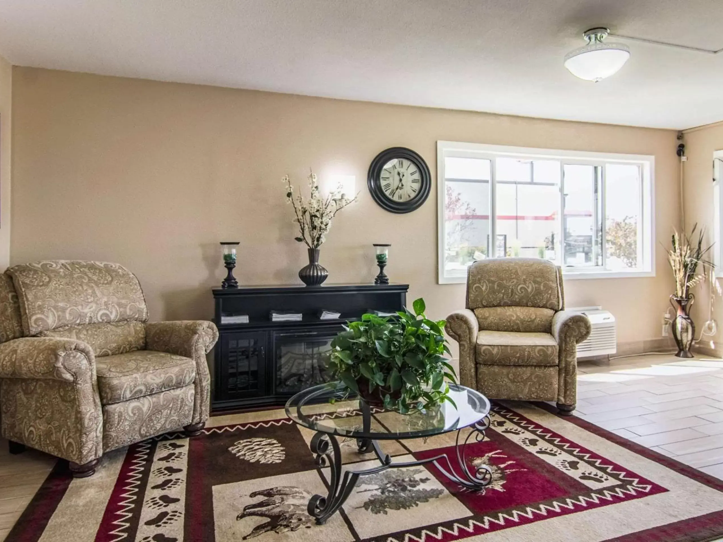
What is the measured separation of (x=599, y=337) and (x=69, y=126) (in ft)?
16.1

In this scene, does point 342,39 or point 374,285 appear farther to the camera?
point 374,285

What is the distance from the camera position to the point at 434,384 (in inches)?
80.7

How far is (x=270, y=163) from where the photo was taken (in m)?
3.89

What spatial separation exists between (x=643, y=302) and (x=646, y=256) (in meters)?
0.50

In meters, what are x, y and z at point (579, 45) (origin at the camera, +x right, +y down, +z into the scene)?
(1.38, -1.42, 3.07)

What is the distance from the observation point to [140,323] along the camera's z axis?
3145mm

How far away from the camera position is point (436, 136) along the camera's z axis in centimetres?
439

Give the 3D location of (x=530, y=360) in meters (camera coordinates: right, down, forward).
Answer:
(1.13, 0.60, 3.25)

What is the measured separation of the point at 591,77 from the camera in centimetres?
290

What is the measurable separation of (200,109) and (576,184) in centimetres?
375

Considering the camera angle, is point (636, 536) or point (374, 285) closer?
point (636, 536)

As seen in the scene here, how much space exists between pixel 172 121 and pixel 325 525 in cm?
306

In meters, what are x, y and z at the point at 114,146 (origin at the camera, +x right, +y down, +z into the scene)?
(-1.83, -0.93, 3.52)

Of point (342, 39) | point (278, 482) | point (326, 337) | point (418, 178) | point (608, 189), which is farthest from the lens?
point (608, 189)

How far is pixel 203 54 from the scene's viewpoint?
3134 mm

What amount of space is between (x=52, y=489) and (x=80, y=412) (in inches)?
14.0

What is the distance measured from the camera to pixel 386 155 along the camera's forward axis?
4190 mm

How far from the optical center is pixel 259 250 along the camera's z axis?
3.86 metres

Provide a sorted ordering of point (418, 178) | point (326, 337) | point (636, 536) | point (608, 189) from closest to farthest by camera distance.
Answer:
point (636, 536) < point (326, 337) < point (418, 178) < point (608, 189)

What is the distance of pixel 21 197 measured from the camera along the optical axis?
10.9 ft

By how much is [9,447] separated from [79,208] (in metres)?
1.65
